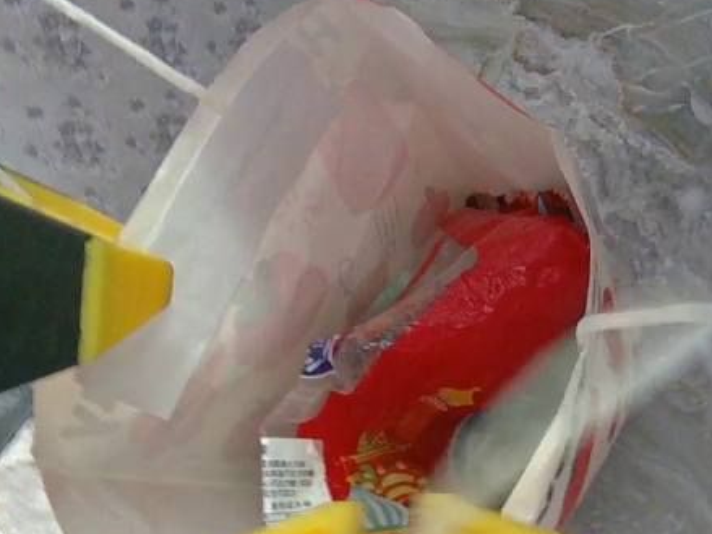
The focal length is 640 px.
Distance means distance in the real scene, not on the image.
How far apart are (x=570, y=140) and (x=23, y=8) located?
418 millimetres

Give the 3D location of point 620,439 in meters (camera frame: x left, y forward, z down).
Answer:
(-0.159, 0.369, 0.103)

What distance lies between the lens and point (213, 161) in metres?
0.235

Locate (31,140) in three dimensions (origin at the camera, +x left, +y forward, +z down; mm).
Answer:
(268, 537, -104)

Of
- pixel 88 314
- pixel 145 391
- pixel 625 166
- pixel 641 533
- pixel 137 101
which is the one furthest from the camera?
pixel 137 101

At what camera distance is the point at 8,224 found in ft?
0.527

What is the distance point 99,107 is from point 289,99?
38.0 cm

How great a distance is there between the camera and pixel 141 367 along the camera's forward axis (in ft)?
0.774

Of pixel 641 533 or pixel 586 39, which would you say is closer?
pixel 641 533

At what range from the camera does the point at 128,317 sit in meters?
0.188

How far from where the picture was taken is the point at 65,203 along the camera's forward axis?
227 mm

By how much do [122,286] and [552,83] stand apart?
1.330 ft

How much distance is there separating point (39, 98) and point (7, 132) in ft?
0.123

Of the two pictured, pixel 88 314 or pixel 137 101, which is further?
pixel 137 101

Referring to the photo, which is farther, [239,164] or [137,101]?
[137,101]

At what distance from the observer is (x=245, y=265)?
254 millimetres

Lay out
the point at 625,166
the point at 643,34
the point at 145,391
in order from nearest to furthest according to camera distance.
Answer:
the point at 145,391, the point at 625,166, the point at 643,34

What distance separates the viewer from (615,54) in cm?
47.6

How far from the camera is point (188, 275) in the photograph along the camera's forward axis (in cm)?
23.9

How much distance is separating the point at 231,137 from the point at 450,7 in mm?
401

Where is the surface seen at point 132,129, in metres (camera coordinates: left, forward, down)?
(0.204, 0.592, -0.126)

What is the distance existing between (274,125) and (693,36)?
36.5 cm

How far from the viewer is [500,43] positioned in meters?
0.528
